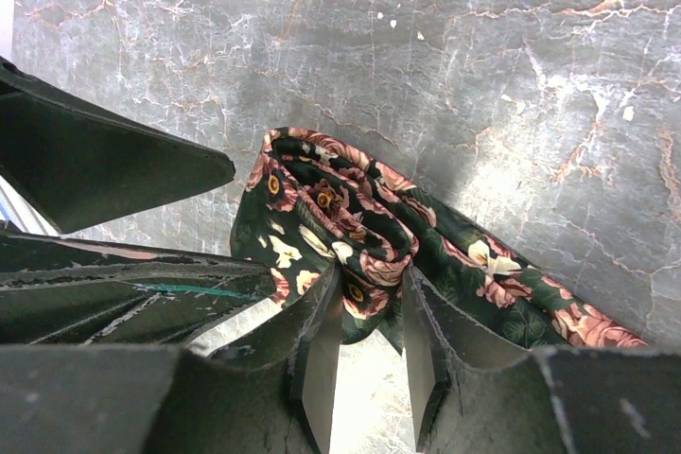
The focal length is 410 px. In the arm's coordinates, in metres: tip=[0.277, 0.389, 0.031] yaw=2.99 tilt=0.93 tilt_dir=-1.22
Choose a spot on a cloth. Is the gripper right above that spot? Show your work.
Cloth: pixel (329, 208)
Where the gripper would land: (371, 274)
Offset right in the picture ~ -0.014 m
Offset up in the picture ~ 0.024 m
Picture right, in the arm's axes = (cos(yaw), sin(yaw)) = (cos(2.99), sin(2.99)) = (-0.989, 0.151)
Picture up, in the arm's axes = (-sin(yaw), cos(yaw)) = (-0.151, -0.989)
Move = offset right * picture right + offset up * picture up = -0.014 * (-0.989, 0.151) + 0.024 * (-0.151, -0.989) = (0.010, -0.026) m
New position = tip + move = (0.277, 0.389) + (0.010, -0.026) = (0.287, 0.363) m
Length of the move = sqrt(0.010**2 + (-0.026)**2) = 0.028 m
Lined up (within 0.02 m)? 0.028 >= 0.02, so no
